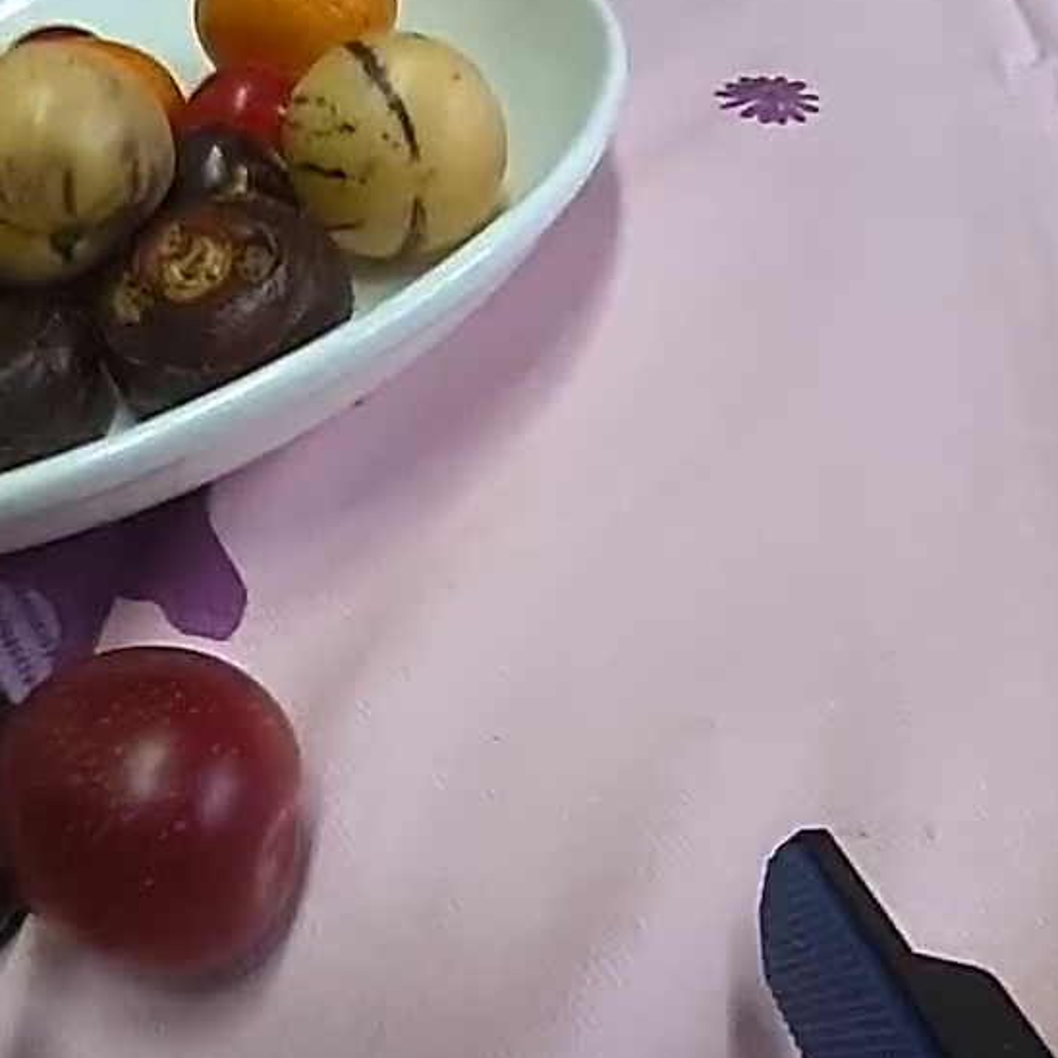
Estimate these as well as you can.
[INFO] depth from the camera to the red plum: 0.126m.
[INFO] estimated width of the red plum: 0.040m.
